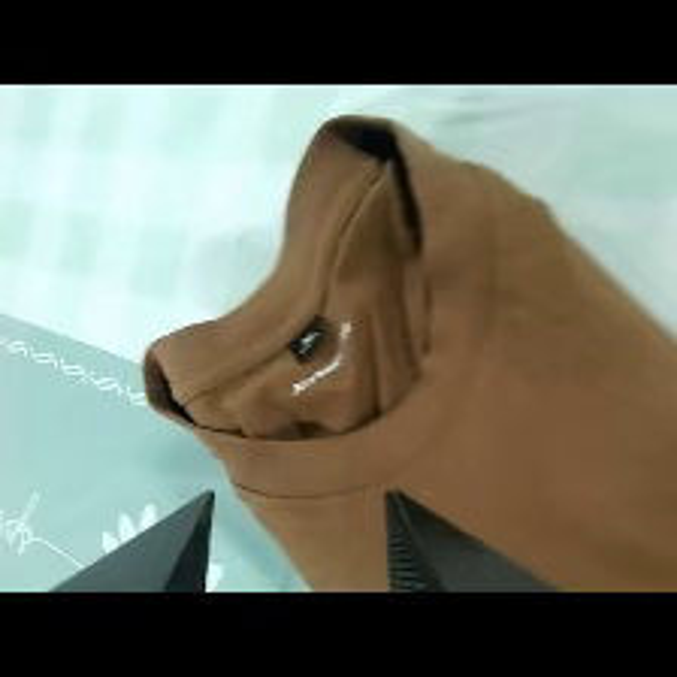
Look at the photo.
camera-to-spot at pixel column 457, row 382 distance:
28.5 cm
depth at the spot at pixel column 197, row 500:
18.5 cm
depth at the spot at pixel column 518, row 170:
28.4 cm
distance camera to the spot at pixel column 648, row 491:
25.9 cm
